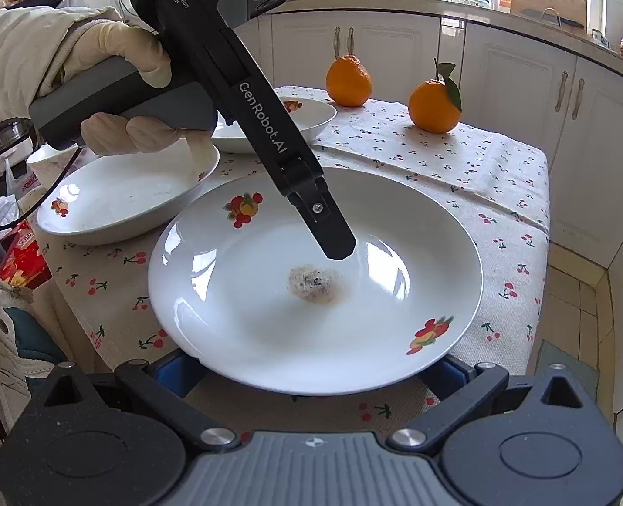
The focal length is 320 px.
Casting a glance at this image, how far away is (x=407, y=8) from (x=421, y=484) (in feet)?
3.950

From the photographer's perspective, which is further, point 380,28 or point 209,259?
point 380,28

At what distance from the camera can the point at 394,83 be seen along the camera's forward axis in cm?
106.2

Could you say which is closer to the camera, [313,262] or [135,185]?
[313,262]

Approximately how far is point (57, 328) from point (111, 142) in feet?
0.695

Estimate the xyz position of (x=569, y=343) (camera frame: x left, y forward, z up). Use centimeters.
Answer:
(-79.9, 73.8, -26.9)

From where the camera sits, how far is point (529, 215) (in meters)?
0.270

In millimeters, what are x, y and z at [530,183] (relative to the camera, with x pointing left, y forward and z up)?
(-270, 329, 89)

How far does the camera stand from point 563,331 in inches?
30.56

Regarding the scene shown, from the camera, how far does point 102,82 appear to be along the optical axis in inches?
5.49

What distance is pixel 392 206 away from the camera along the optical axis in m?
0.200

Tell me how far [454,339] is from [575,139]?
1.098 metres

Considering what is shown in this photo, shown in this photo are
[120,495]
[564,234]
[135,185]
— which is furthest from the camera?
[564,234]

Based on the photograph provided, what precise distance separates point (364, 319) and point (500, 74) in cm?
107.3

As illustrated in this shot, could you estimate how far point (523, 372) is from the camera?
0.463 feet

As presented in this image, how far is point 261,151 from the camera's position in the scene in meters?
0.132

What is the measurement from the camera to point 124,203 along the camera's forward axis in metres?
0.268

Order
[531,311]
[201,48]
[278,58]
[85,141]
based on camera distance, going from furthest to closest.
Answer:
[278,58] > [531,311] > [85,141] > [201,48]

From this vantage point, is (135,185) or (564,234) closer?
(135,185)

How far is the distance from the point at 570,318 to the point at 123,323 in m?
1.182

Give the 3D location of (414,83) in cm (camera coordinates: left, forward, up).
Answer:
(-36.8, 101.7, 61.5)

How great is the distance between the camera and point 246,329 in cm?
14.7

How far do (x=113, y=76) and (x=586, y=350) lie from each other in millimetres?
1194
